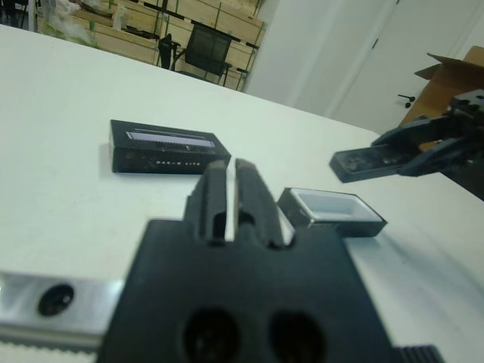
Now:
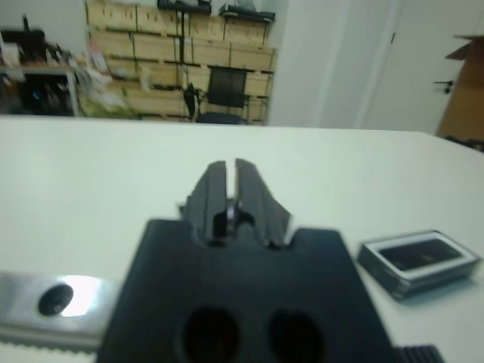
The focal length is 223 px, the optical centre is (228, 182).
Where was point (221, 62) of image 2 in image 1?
[206, 20]
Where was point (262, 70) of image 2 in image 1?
[248, 42]
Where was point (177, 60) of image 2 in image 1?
[159, 5]
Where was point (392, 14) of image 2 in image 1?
[380, 20]
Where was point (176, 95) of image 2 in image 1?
[151, 44]
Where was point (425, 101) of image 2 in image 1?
[386, 111]
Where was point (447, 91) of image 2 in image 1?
[407, 106]
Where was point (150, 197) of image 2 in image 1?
[86, 113]
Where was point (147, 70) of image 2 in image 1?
[123, 8]
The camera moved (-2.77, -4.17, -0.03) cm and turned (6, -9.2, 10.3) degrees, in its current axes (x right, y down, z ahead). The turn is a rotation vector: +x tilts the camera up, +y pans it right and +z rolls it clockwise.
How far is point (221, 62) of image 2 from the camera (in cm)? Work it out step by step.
Same point in image 1: (206, 20)
Lens distortion: small
With the camera's turn undone = (206, 20) rotated by (-6, 9.2, -10.3) degrees = (218, 58)
Parallax in y = 58 - 62 = -4 px, too small to triangulate
Depth: about 230.7 cm
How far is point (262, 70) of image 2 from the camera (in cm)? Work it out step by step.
Same point in image 1: (248, 42)
Lens distortion: small
With the camera's turn undone = (248, 42) rotated by (-6, 9.2, -10.3) degrees = (260, 66)
Parallax in y = 66 - 70 = -4 px, too small to triangulate
Depth: about 237.2 cm
